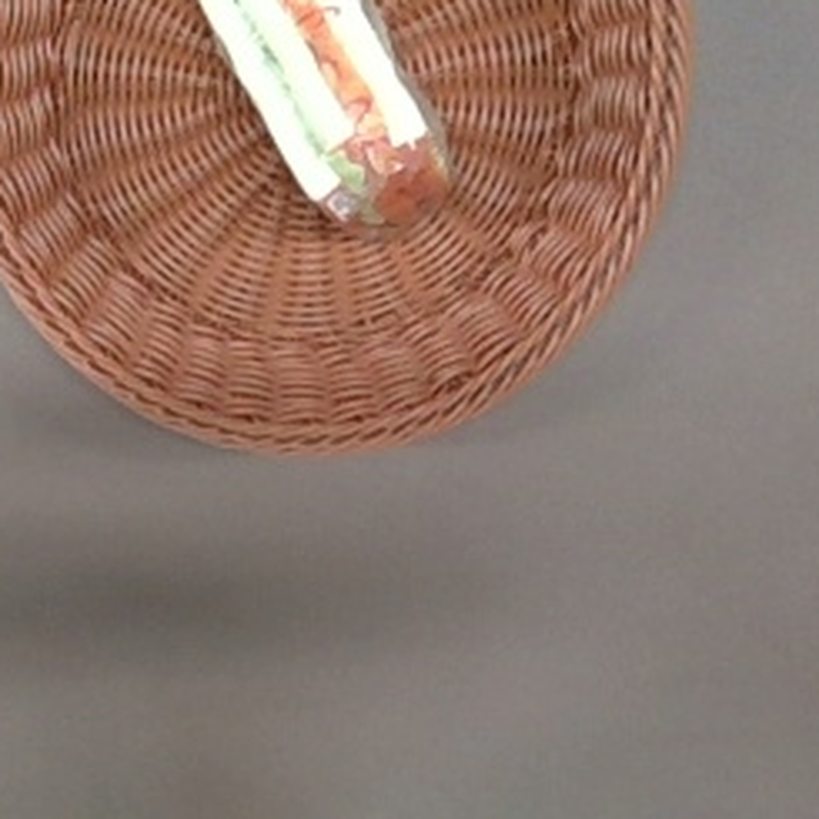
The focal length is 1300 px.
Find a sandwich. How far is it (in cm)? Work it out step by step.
Location: (309, 38)
Edges: (241, 87), (372, 13)
Size in pixels = √((372 − 241)² + (87 − 13)²) = 150 px
Real size ≈ 5.3 cm
Distance from the camera = focal length × real size ÷ size in pixels = 1300 × 5.3 ÷ 150 = 45.9 cm
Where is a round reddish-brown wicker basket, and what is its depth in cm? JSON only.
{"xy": [125, 255], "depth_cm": 57.8}
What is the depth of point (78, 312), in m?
0.56
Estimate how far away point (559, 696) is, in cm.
66.8
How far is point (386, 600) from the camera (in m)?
0.65
